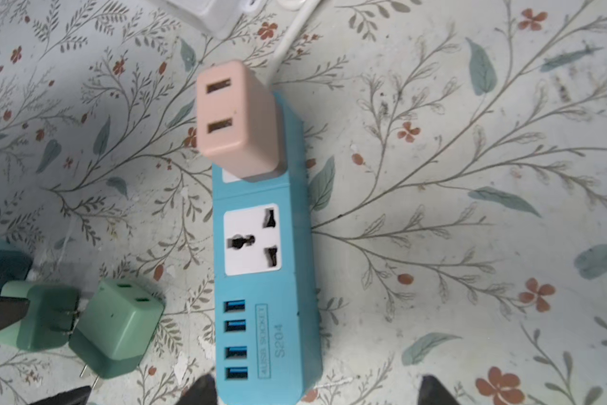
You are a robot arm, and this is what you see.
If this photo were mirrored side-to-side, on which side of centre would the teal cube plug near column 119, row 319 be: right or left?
Right.
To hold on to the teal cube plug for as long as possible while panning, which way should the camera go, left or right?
Left.
